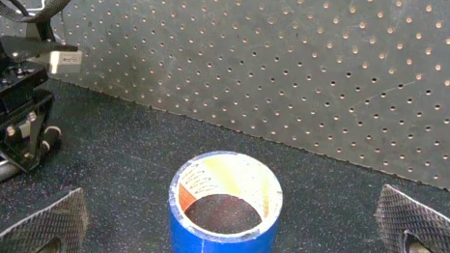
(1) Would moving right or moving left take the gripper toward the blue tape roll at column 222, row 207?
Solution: left
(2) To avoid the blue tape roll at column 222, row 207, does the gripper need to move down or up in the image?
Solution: up
